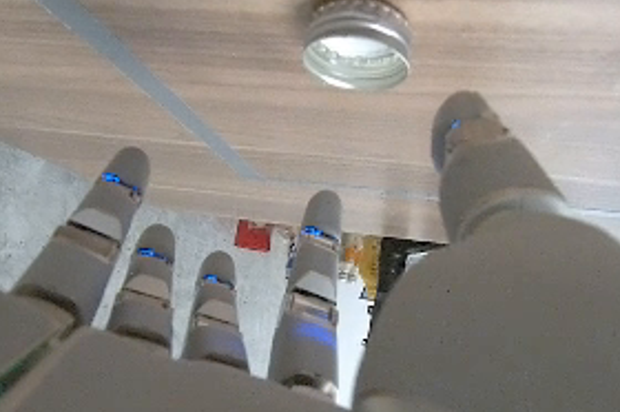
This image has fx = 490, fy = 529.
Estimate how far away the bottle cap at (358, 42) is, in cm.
16.3
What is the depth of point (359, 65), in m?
0.18
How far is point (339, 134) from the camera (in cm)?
29.3
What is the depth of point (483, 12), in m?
0.16
